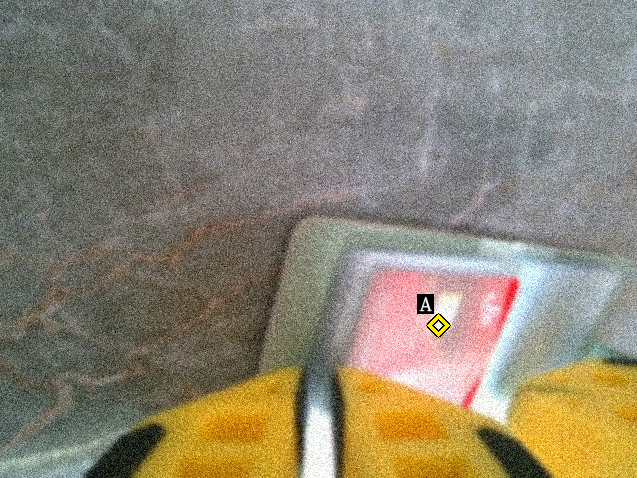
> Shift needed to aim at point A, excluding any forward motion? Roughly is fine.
right 3 centimetres, then up 1 centimetre
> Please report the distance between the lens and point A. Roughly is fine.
10 centimetres
